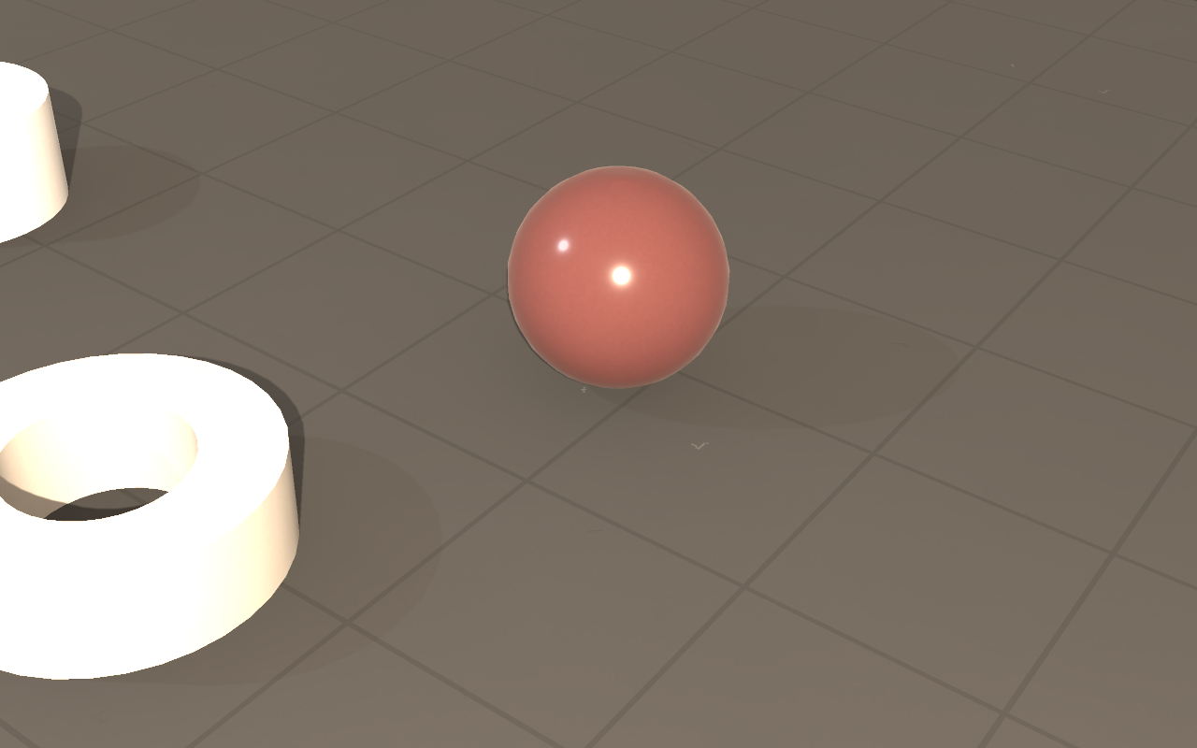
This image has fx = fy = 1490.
Q1. From this vantage point, how far off is the ball @ (618, 277)?
A1. 0.266 metres

Q2. For this image, determine the depth of the spot at (438, 562).
A2. 0.251 metres

Q3. For this image, determine the depth of the spot at (715, 370).
A3. 0.300 metres

